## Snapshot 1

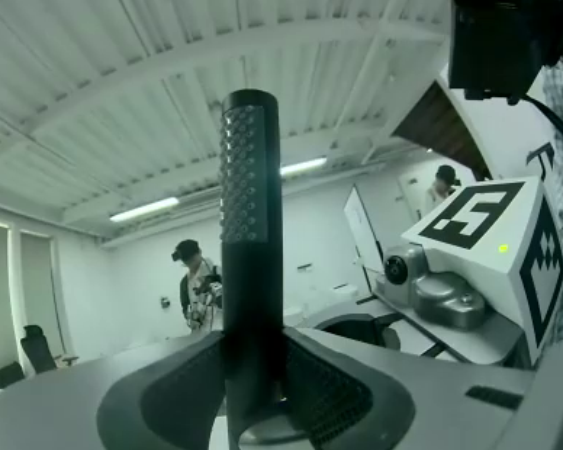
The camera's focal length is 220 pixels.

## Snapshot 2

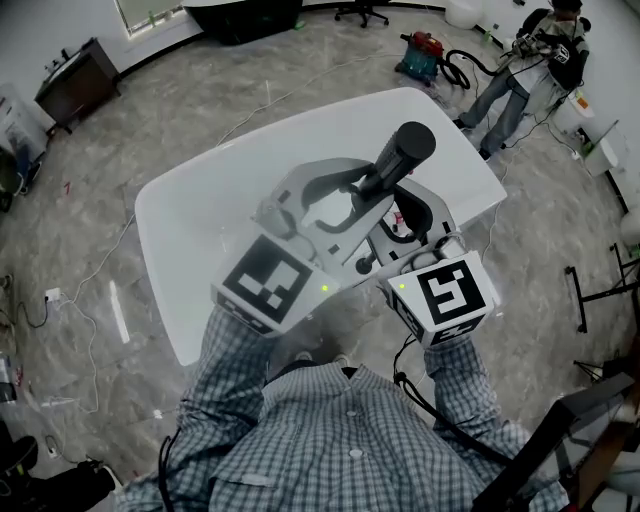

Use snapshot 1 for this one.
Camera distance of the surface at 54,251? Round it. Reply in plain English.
It's 2.5 metres away.
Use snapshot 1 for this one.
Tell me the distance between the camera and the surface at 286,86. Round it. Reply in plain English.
The surface at 286,86 sits about 2.1 metres away.
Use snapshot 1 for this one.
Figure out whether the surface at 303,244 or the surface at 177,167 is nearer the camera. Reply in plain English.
Pretty sure it's the surface at 177,167.
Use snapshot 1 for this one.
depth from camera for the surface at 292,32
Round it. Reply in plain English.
1.4 metres or so.
